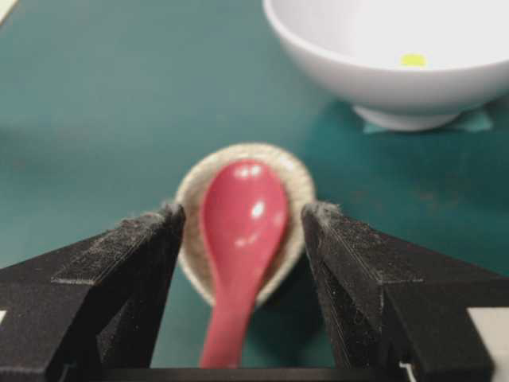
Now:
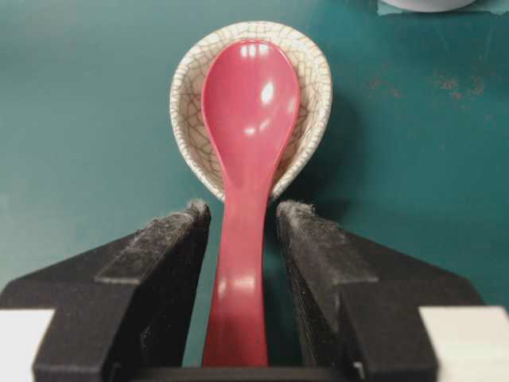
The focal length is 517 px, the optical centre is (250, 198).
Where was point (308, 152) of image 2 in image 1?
[289, 262]
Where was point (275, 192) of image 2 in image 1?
[259, 299]
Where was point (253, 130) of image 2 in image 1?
[243, 241]
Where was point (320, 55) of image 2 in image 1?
[305, 173]
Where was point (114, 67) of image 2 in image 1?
[131, 180]
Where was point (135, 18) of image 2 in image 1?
[152, 137]
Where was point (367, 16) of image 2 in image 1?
[355, 134]
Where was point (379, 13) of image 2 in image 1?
[365, 132]
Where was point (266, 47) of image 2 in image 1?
[258, 167]
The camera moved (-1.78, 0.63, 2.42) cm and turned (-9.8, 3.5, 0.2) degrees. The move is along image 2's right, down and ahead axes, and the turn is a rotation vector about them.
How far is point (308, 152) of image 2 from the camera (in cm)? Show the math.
In image 1: (289, 262)
Lens distortion: small
Corrected for the turn = (289, 262) rotated by (9.8, -3.5, -0.2) degrees = (257, 173)
Disparity in x = 257 - 308 = -51 px
Pixels from centre = 257 - 250 = 7 px
Depth = (focal length * move right - pixels from centre * move ahead) / disparity = (517 * (-1.78) - 7 * 2.42) / (-51) = (-920.26 - 16.94) / (-51) = -937.2 / (-51) = 18.4 cm
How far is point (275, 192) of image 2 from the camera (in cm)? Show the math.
In image 1: (259, 299)
Lens distortion: small
Corrected for the turn = (259, 299) rotated by (9.8, -3.5, -0.2) degrees = (228, 209)
Disparity in x = 228 - 275 = -47 px
Pixels from centre = 228 - 250 = -22 px
Depth = (focal length * move right - pixels from centre * move ahead) / disparity = (517 * (-1.78) - (-22) * 2.42) / (-47) = (-920.26 - (-53.24)) / (-47) = -867.02 / (-47) = 18.4 cm
